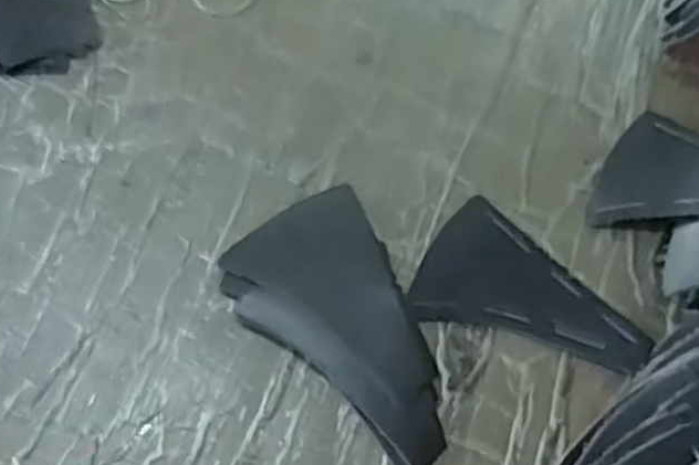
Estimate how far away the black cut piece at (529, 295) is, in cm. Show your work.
Edges: (447, 220), (630, 374)
Real span: about 12.9 cm
Span in the image = sqrt((630 - 447)^2 + (374 - 220)^2) = 239 px
Focal length: about 800 px
Depth = focal length * real span / span in the image = 800 * 12.9 / 239 = 43.2 cm
